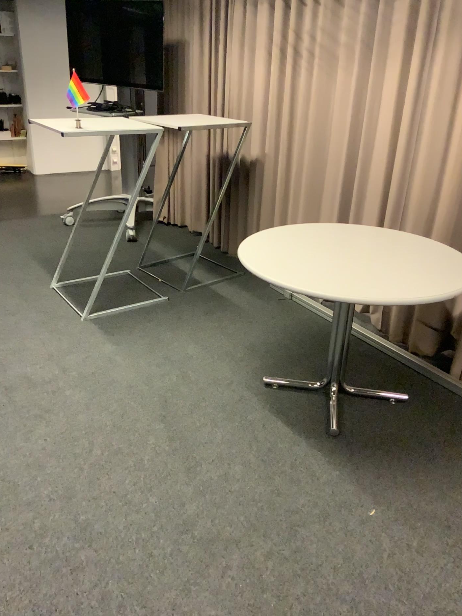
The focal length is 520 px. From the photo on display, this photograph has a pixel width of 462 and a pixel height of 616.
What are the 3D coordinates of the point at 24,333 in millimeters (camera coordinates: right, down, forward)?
(-1195, 143, 3019)

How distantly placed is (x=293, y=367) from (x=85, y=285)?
163 cm

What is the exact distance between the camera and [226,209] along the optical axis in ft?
14.0

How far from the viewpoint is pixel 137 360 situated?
110 inches

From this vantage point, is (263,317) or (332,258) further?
(263,317)

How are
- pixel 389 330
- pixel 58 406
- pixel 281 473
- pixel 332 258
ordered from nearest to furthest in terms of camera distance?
pixel 281 473, pixel 332 258, pixel 58 406, pixel 389 330

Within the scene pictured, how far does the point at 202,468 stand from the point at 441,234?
169 cm

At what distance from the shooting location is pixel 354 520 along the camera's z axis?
186cm

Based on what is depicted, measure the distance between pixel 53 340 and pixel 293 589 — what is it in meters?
1.92

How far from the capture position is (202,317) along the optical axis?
329cm

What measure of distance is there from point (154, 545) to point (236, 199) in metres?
2.94

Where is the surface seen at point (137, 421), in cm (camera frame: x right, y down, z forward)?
(-41, 50, 232)

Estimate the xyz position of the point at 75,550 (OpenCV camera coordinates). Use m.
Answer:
(-0.50, 0.79, 1.71)

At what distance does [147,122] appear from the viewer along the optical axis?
129 inches

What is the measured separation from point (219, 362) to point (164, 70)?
8.95ft

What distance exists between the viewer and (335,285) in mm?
1943

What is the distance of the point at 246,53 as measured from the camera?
367cm

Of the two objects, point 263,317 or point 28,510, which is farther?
point 263,317

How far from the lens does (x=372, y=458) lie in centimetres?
215

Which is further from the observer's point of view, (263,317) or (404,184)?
(263,317)

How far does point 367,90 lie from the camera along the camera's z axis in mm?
2850

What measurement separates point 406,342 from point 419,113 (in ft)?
4.01

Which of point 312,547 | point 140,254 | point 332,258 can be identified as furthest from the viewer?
point 140,254
